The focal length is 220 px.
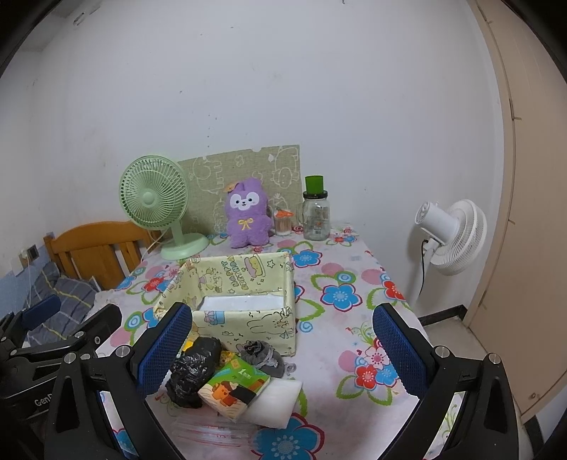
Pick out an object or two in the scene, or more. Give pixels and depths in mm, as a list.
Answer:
- white foam block (274, 400): 206 mm
- flowered table (340, 297): 401 mm
- green tissue pack (233, 387): 199 mm
- pale yellow cartoon-print box (245, 318): 251 mm
- small toothpick jar (282, 223): 683 mm
- crumpled black plastic bag (193, 370): 209 mm

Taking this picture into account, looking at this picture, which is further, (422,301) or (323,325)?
(422,301)

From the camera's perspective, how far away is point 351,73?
548mm

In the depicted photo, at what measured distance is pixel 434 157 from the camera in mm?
661

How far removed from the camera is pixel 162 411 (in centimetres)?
19.7

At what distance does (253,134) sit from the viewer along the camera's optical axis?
0.644 metres

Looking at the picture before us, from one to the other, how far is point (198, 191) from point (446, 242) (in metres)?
0.891

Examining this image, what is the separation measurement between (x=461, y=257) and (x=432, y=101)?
606 millimetres

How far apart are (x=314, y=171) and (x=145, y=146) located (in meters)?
0.626

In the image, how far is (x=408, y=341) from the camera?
0.235ft

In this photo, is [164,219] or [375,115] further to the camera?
[375,115]

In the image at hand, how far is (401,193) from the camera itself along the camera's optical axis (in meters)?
0.725

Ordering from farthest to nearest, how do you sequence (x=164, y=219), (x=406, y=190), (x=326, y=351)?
(x=406, y=190) > (x=164, y=219) > (x=326, y=351)

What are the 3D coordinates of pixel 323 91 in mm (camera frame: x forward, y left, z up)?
(582, -135, 494)

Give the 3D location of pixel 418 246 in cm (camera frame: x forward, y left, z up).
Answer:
(81.5, -59.2, -1.8)

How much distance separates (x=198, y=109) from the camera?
1.951ft

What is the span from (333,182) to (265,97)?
36.9cm

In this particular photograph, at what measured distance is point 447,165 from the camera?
670mm
